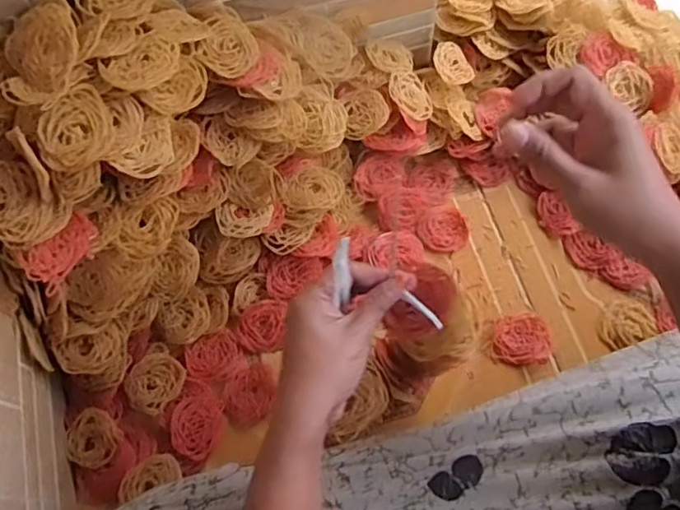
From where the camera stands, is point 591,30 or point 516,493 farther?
point 591,30

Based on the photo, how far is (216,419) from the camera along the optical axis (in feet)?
2.003

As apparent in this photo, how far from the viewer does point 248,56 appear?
1.811 ft

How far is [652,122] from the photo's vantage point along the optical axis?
675 mm

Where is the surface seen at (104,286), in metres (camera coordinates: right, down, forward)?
(-0.225, 0.030, 0.579)

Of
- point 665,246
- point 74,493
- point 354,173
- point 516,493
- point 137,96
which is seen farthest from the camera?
point 354,173

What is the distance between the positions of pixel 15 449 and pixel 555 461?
437 millimetres

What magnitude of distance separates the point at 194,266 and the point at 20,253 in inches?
6.33

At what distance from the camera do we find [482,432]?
46.5 cm

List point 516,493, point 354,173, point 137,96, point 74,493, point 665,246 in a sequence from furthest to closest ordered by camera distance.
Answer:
point 354,173, point 74,493, point 137,96, point 516,493, point 665,246

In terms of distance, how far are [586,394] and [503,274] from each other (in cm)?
21.8

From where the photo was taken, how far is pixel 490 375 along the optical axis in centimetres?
62.0

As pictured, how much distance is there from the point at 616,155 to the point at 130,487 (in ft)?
1.669

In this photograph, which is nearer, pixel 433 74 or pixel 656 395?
pixel 656 395

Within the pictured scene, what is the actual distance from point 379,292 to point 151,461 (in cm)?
32.0

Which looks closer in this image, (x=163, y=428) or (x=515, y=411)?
(x=515, y=411)

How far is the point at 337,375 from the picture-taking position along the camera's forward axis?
1.351ft

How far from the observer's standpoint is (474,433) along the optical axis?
1.532ft

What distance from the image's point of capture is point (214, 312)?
64.8 centimetres

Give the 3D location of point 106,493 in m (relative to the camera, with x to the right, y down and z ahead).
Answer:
(-0.232, 0.237, 0.603)

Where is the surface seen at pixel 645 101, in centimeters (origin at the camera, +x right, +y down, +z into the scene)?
(34.5, -17.4, 68.6)

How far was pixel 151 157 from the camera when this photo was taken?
0.508 m

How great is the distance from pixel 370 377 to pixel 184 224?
24.0 centimetres
